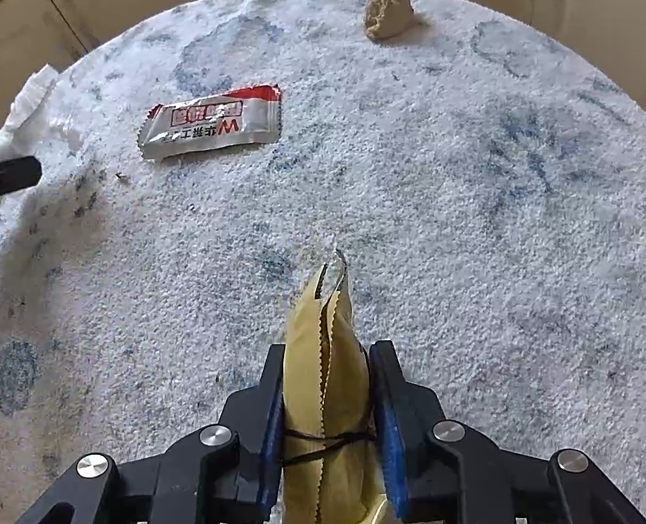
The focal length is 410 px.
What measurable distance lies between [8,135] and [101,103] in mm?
71

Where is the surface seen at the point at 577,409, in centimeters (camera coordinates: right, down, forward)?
(7.7, 4.6, 10.3)

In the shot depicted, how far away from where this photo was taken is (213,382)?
0.133 meters

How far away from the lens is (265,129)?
0.176m

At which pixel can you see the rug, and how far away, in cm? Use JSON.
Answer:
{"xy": [537, 246], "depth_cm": 12.8}

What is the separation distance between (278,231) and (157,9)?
797 millimetres

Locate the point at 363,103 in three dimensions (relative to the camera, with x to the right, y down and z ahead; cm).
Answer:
(1.8, -7.0, 17.3)

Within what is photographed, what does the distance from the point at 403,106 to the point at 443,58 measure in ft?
0.135

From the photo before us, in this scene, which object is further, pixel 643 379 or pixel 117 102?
pixel 117 102

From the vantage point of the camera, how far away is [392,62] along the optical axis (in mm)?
182

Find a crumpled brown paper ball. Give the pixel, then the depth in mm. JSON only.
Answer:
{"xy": [388, 14], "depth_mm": 185}

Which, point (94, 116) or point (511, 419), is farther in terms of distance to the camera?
point (94, 116)

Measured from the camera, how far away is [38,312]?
16.5 cm

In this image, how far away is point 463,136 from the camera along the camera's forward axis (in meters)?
0.154

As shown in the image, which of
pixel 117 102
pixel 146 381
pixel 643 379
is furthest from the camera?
pixel 117 102

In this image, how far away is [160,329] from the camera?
146 mm

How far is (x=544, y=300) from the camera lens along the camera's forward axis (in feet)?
0.392

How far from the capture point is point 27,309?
16.7cm

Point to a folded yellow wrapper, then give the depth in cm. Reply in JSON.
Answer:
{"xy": [323, 386], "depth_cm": 9.2}
